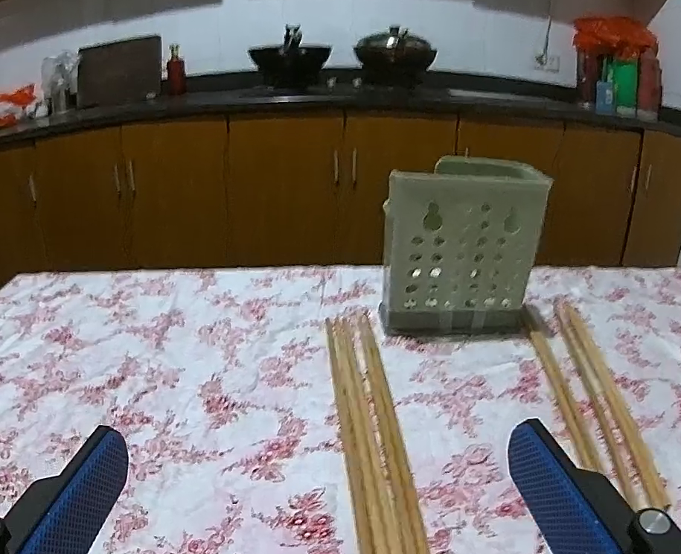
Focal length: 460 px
The Euclidean distance from the green holder at pixel (x=462, y=259) to the table at pixel (x=187, y=378) measures 24.1 centimeters.
Of the green holder at pixel (x=462, y=259) and the spot at pixel (x=360, y=241), nearest the camera position is the green holder at pixel (x=462, y=259).
Along the camera's viewing axis, the spot at pixel (x=531, y=542) is 20.6 centimeters out.
Checking the table at pixel (x=187, y=378) against the spot at pixel (x=156, y=129), the one with less depth is the table at pixel (x=187, y=378).
The spot at pixel (x=193, y=439) appears at a camera distance of 27.8 centimeters.
In the real scene, the spot at pixel (x=193, y=439) and the spot at pixel (x=531, y=542) are separated by 21.9 centimeters, point to point.
